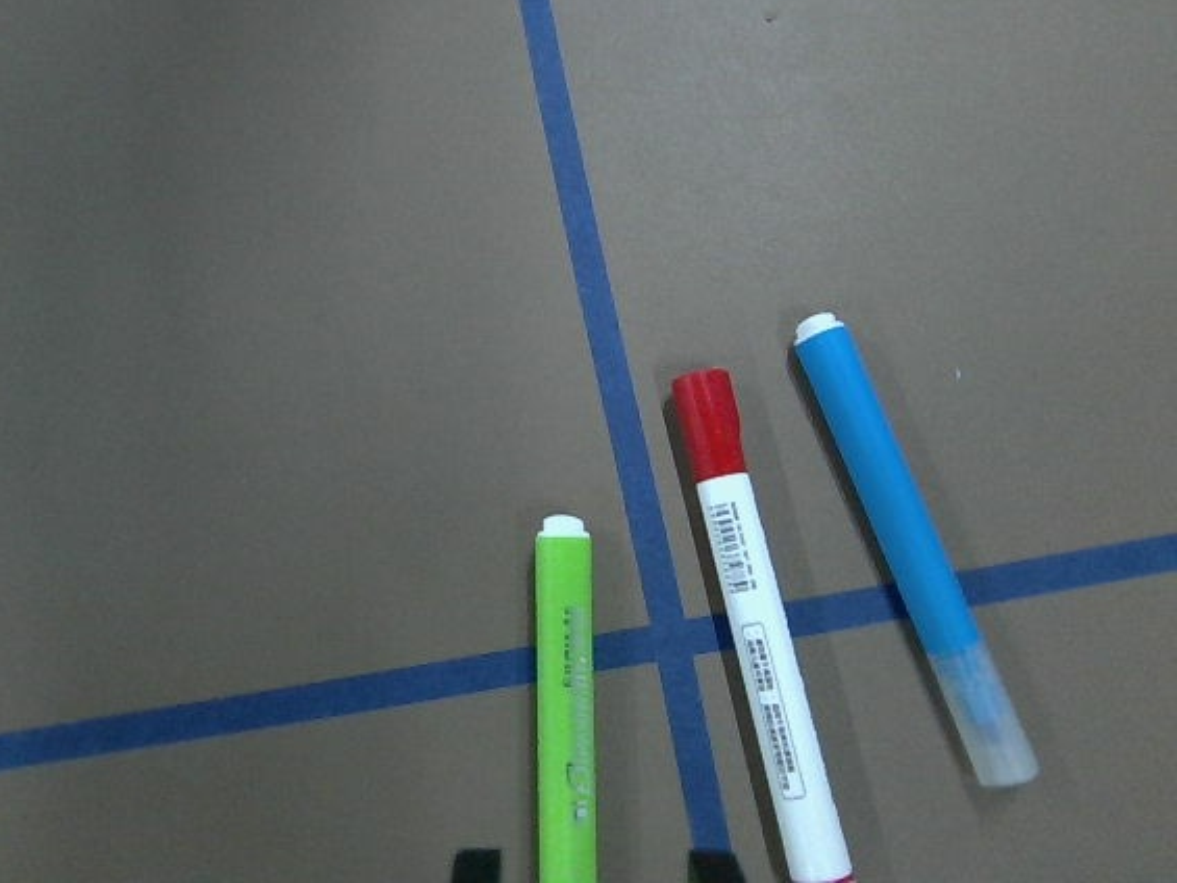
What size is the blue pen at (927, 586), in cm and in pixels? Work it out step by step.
Physical size ≈ 13.3 cm
Edges: (809, 317), (1014, 784)
Size in the image = √((1014 - 809)² + (784 - 317)²) = 510 px
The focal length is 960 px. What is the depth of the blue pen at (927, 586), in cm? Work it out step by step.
Distance = focal length × physical size / size in the image = 960 × 13.3 / 510 = 25.0 cm
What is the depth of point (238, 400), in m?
0.29
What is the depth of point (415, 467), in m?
0.28
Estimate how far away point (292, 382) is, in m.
0.29
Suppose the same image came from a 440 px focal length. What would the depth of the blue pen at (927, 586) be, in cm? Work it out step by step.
Distance = focal length × physical size / size in the image = 440 × 13.3 / 510 = 11.5 cm
